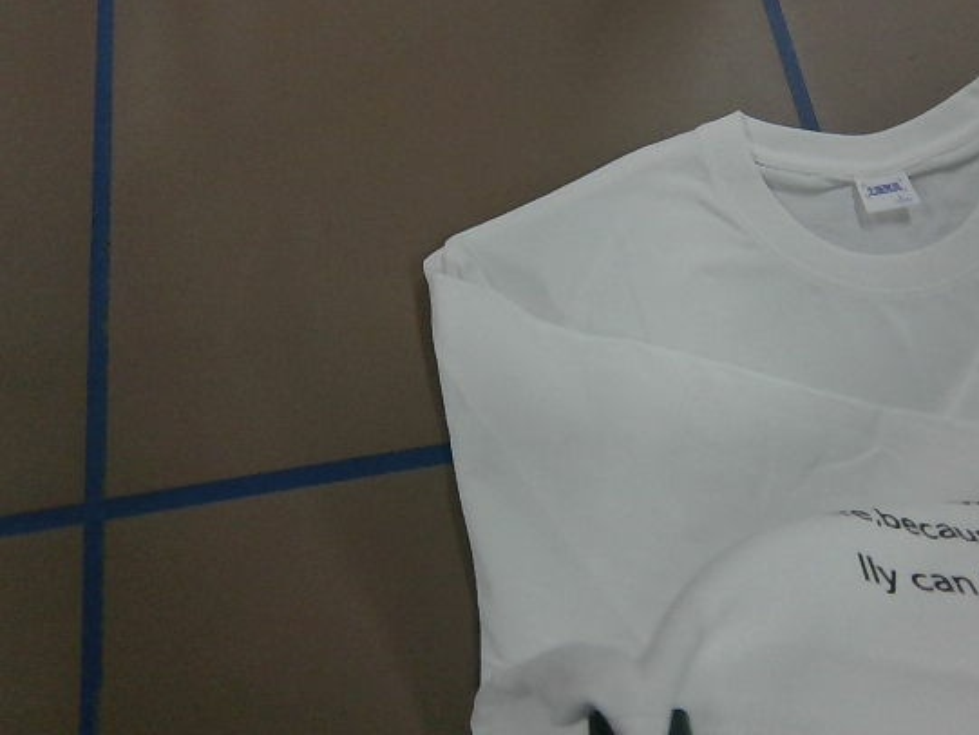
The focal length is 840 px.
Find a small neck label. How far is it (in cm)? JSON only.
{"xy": [887, 192], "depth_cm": 47.0}
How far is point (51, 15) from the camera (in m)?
0.500
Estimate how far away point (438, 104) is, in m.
0.485
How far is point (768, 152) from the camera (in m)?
0.478
